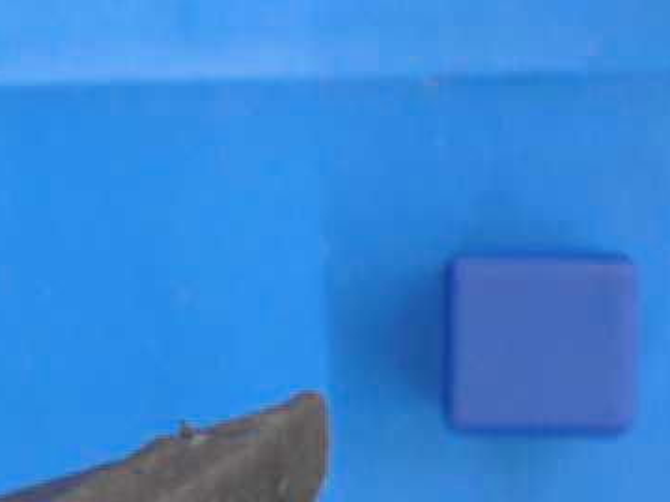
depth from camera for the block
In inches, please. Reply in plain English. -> From the lens, the block is about 9.6 inches away.
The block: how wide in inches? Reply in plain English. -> The true width of the block is 1.5 inches.
